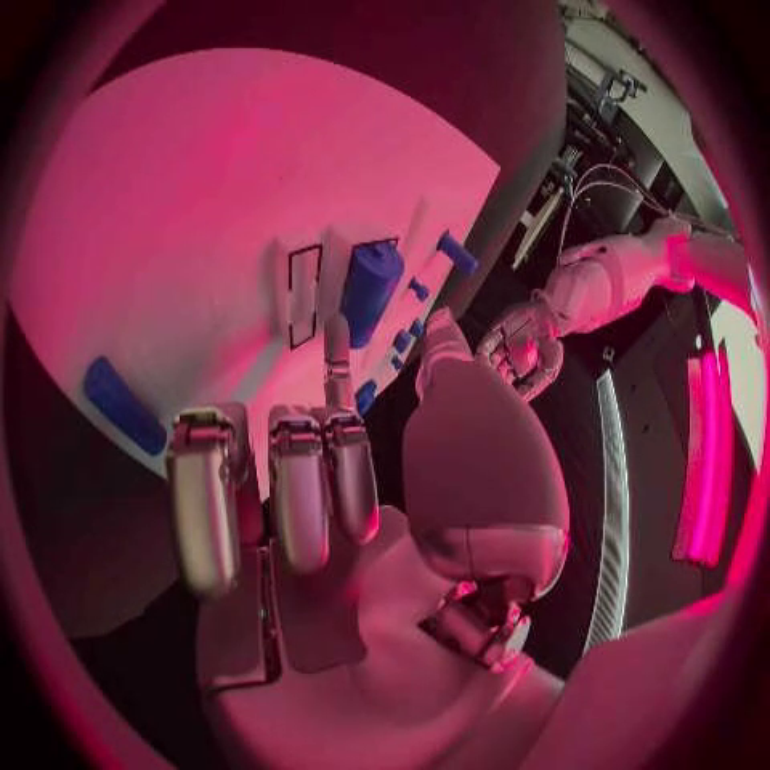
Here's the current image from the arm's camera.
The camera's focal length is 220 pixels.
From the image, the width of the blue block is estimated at 2.7cm.
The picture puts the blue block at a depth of 11.4cm.
